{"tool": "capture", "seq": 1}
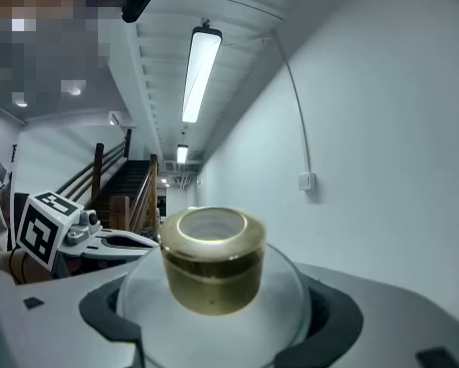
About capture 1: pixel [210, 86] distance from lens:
1.65 m
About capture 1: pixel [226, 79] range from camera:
1.54 m
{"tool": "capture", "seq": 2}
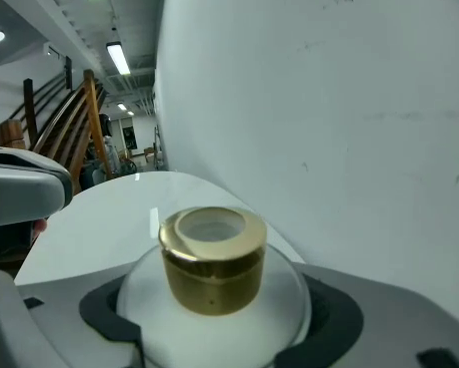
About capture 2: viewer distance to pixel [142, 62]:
2.43 m
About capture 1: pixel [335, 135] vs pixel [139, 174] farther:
pixel [139, 174]
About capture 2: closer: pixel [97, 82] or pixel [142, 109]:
pixel [97, 82]
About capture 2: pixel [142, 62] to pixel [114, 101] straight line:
1.86 m
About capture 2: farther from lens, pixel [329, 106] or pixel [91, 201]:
pixel [91, 201]
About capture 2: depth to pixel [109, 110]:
3.46 m
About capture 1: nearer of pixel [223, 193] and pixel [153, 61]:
pixel [153, 61]
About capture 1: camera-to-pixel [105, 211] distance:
2.45 m
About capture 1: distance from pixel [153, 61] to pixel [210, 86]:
0.72 m
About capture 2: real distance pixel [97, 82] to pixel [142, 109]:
1.61 m
